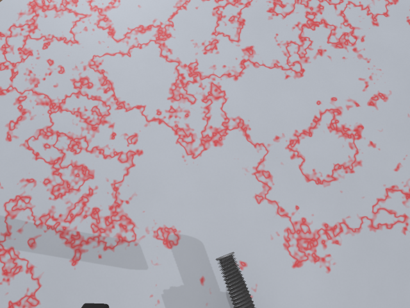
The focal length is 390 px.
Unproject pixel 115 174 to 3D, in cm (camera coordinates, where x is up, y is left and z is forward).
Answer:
(-1.1, 4.8, 21.0)

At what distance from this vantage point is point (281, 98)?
221 mm

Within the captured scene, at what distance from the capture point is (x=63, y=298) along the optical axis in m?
0.194

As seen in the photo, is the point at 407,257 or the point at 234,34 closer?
the point at 407,257

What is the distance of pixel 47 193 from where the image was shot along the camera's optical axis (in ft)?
0.679

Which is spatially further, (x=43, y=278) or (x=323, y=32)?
(x=323, y=32)

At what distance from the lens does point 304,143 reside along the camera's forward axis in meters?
0.214

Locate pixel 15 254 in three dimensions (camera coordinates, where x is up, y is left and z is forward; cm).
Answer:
(-5.1, 9.6, 19.9)

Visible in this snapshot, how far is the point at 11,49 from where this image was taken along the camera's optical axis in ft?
0.749

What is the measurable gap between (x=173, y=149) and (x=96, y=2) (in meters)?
0.103

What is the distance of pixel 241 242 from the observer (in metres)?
0.201

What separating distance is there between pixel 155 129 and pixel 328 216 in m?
0.103

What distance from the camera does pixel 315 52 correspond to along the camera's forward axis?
0.228 metres

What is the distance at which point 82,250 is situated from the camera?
0.200 metres

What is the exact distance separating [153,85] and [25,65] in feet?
0.247

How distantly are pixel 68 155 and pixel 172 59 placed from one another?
7.9 cm
